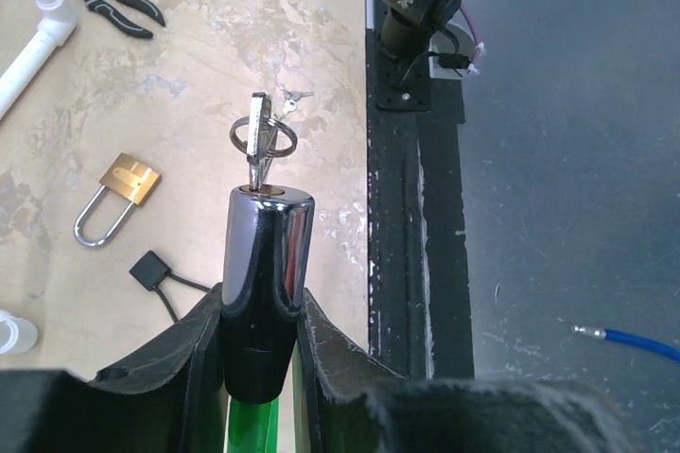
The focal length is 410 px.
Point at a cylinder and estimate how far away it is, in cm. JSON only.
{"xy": [269, 231], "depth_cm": 10.0}
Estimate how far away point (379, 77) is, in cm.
52.6
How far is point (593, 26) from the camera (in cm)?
56.3
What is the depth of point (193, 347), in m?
0.09
